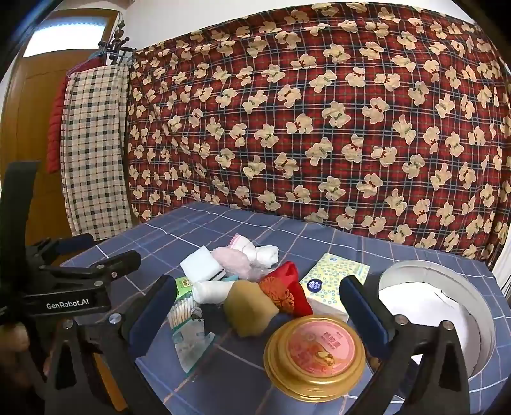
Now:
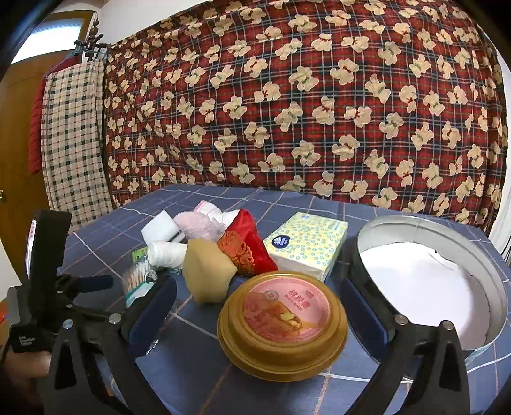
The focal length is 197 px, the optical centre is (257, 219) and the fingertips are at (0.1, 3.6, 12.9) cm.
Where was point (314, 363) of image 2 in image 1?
[341, 389]
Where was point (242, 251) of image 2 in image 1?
[285, 297]
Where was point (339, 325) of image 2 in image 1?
[361, 360]
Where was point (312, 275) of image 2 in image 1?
[340, 317]
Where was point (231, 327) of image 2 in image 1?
[280, 363]
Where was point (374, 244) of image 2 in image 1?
[390, 283]
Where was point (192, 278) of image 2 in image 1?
[238, 316]
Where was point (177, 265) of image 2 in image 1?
[220, 302]
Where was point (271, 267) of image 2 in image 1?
[308, 310]
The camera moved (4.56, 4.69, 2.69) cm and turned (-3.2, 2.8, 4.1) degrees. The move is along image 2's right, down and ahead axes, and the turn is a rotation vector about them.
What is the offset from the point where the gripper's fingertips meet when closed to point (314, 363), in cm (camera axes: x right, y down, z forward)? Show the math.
Match in image 1: (341, 389)
Lens distortion: too large to triangulate
Depth ≈ 11.3 cm
Right of the camera ≈ 4.2 cm
Down from the camera ≈ 10.7 cm
From the fingertips = (right, down, depth) - fingertips = (4.2, 10.7, 11.3) - (0.1, 3.6, 12.9) = (4.1, 7.1, -1.6) cm
Would the fingertips close on that exact spot? no
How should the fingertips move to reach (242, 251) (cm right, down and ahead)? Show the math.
Match in image 1: (285, 297)
Lens distortion: small
Corrected for the turn = (285, 297) rotated by (3.2, -2.8, -4.1) degrees = (280, 282)
Shift in x = 280 - 242 = 38 px
Pixels from centre = 280 - 257 = 23 px
Depth = (focal length * move right - pixels from centre * move ahead) / shift = (197 * 4.56 - 23 * 2.69) / 38 = (898.32 - 61.87) / 38 = 836.45 / 38 = 22.0 cm
Right of the camera = (x - centre x) * depth / focal length = (242 - 257) * 22.0 / 197 = -1.7 cm
Down from the camera = (y - centre y) * depth / focal length = (251 - 219) * 22.0 / 197 = 3.6 cm
From the fingertips = (right, down, depth) - fingertips = (-1.7, 3.6, 22.0) - (0.1, 3.6, 12.9) = (-1.8, 0.0, 9.1) cm
Would the fingertips close on that exact spot? no
